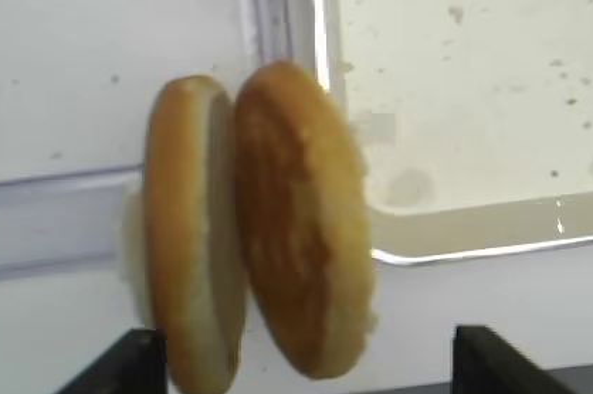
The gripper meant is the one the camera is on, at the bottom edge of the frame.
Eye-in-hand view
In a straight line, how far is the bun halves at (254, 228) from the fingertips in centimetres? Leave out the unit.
9.2

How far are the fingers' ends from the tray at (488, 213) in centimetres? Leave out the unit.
14.6

